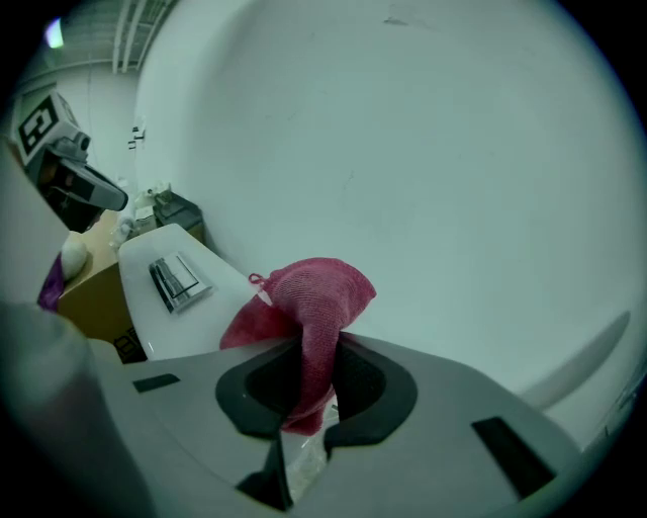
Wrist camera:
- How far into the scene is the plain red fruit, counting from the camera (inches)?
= Plain red fruit not visible
- Can you see a pink-red knitted cloth?
= Yes
